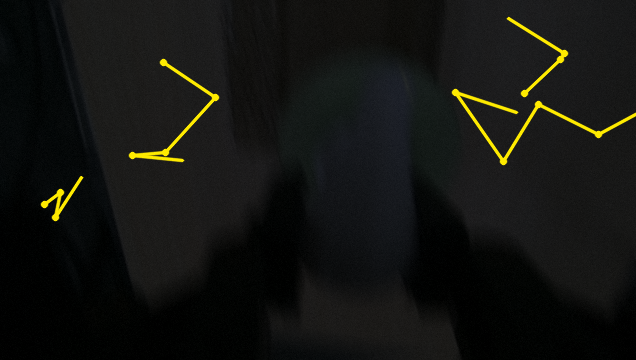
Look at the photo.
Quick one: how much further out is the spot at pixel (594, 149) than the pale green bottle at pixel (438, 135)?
13.4 cm
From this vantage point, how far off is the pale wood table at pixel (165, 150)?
37.9 cm
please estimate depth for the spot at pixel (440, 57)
29.2 cm
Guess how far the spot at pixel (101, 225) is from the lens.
127.4 cm
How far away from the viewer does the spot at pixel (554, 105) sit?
29.0 cm
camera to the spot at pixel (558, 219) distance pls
32.9 cm
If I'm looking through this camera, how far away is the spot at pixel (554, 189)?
31.9 cm
